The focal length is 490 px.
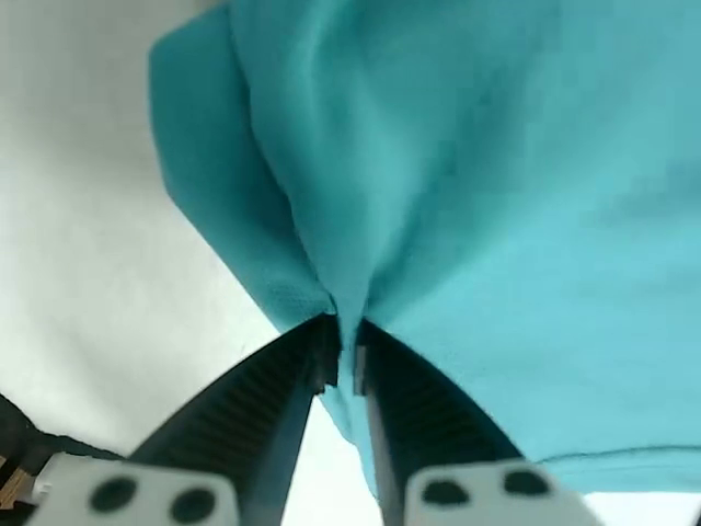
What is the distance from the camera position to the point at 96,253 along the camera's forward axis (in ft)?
0.529

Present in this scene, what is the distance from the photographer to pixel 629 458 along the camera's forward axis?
0.178 meters

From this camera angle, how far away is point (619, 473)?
0.601 feet

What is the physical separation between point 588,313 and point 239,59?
11.5 cm

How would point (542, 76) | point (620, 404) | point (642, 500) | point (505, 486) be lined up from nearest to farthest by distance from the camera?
point (505, 486) < point (542, 76) < point (620, 404) < point (642, 500)

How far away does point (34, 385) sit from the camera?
21.4 cm

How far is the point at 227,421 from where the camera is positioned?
9.2 cm

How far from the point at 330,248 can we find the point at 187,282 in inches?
2.30

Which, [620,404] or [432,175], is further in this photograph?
[620,404]

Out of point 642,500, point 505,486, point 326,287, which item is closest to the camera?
point 505,486

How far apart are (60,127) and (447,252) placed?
111 mm

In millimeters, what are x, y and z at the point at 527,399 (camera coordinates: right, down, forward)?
(56, 46, 168)

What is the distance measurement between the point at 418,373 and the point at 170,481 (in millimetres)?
55

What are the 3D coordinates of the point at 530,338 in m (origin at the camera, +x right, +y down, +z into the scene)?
(0.051, 0.023, 0.151)

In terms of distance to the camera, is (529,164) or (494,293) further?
(494,293)

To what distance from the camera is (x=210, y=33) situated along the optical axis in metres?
0.112

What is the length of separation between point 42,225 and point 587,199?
161 mm

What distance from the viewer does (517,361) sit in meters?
0.158

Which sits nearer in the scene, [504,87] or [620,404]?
[504,87]

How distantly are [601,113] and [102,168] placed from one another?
0.428ft

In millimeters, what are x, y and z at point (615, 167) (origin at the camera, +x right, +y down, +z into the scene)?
(59, -22, 115)

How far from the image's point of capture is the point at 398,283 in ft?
0.455

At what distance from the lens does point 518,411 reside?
0.172 meters
